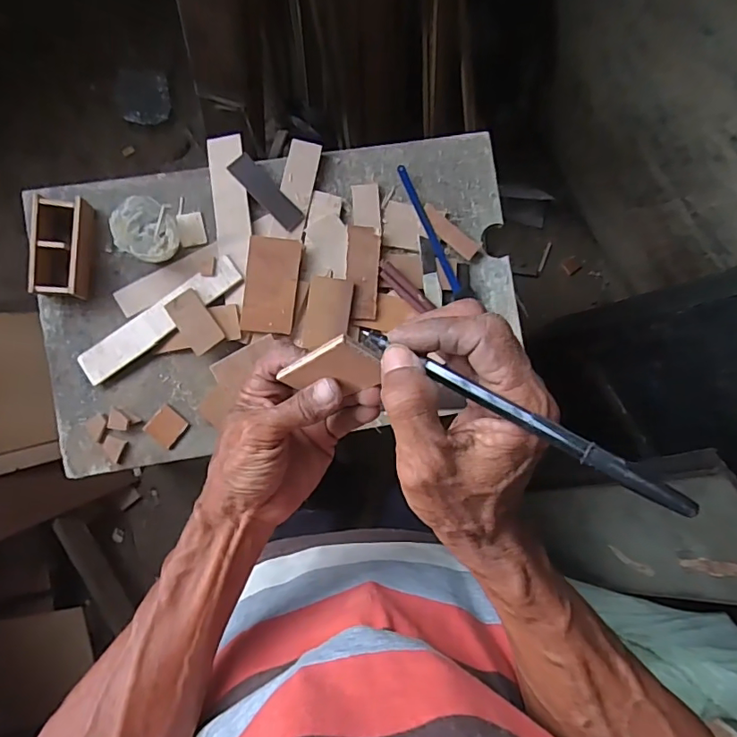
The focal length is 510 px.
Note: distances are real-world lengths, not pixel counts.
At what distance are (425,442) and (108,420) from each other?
1.656 feet

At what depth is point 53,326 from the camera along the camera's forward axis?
2.009 ft

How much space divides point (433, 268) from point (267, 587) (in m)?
0.405

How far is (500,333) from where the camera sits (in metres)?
0.221

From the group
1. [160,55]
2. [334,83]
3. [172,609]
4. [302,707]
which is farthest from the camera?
[160,55]

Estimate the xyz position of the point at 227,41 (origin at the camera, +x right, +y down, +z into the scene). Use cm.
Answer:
(-20.4, -47.4, 74.5)

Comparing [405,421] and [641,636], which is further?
[641,636]

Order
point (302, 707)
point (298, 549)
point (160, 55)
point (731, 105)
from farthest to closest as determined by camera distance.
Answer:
point (160, 55) → point (731, 105) → point (298, 549) → point (302, 707)

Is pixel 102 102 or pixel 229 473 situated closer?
pixel 229 473

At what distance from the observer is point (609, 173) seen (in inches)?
40.53

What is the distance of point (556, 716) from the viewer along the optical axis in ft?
0.901

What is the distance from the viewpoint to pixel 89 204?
613 millimetres

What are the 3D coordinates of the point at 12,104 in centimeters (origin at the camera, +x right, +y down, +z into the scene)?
(-81.5, -60.5, 117.5)

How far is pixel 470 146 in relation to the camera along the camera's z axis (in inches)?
25.32

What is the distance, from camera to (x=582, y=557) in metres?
1.013

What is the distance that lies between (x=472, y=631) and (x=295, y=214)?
0.482 meters

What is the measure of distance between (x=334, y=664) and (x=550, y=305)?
1104 millimetres

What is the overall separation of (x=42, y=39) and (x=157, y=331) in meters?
1.018

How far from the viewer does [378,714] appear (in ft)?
0.806

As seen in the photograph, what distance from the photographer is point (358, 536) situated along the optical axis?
47.6 centimetres

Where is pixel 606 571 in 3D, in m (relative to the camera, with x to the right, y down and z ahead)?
(0.460, 0.391, 0.991)

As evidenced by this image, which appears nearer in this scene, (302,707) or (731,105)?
(302,707)

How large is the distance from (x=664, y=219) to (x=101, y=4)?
4.203ft
